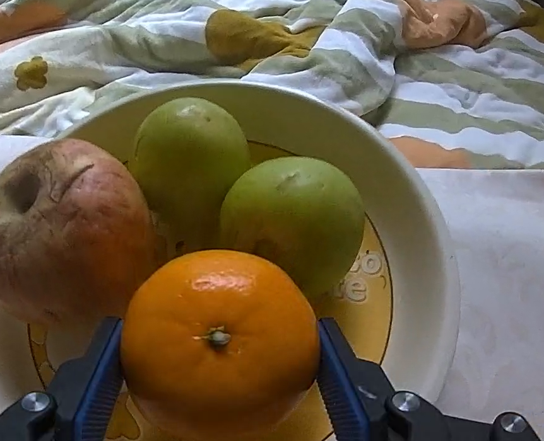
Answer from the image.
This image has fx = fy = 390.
the surface at (503,351) distance from lens: 5.9 in
3D dist the surface at (503,351) to the surface at (532,251): 2.4 in
the surface at (325,20) distance from the surface at (300,194): 22.6 in
the surface at (325,20) depth: 23.2 in
the surface at (532,251) depth from viewpoint: 6.9 in
range to the surface at (338,209): 5.0 in
farther from camera (the surface at (213,419) vs the surface at (300,194)): the surface at (300,194)
measured depth of the surface at (266,307): 3.8 in
